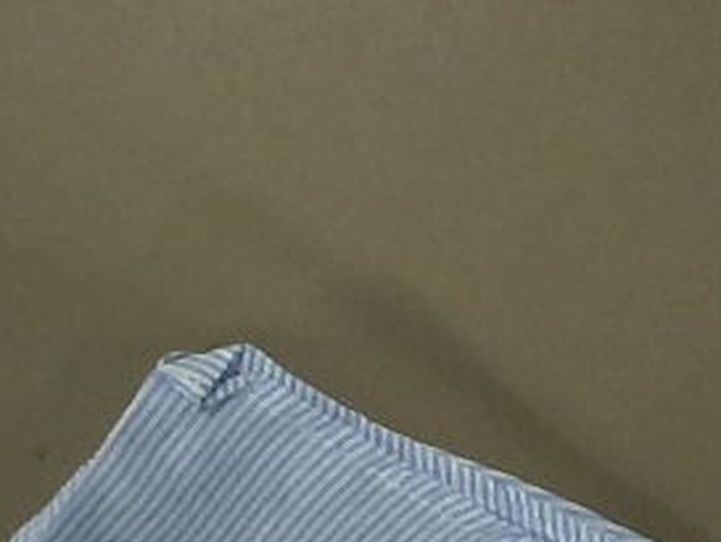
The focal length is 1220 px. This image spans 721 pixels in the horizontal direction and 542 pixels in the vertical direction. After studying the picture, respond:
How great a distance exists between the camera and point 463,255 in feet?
0.886

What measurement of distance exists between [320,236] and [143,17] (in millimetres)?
69

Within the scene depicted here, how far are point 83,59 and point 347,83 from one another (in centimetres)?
6.5

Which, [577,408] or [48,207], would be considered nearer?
[577,408]

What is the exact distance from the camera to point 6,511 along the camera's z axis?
28.5 cm

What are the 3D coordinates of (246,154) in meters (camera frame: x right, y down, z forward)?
(-0.026, -0.027, 0.282)

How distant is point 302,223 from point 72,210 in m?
0.056

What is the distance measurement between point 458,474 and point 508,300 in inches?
1.56

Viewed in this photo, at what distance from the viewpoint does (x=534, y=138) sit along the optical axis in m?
0.269

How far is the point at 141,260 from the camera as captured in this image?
0.933 ft

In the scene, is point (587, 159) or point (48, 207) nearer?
point (587, 159)

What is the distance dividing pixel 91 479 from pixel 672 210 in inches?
5.67

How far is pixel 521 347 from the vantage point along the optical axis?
0.266m

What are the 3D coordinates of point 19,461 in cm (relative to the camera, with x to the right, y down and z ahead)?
(-8.0, 4.5, 28.6)

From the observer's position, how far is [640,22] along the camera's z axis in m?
0.268

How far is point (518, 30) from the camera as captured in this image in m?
0.272

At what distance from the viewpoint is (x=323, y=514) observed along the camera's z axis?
0.270m

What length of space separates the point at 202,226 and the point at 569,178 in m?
0.084

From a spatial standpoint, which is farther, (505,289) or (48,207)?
(48,207)

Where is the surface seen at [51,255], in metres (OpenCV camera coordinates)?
(-0.073, -0.004, 0.288)

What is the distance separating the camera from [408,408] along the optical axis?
0.883ft
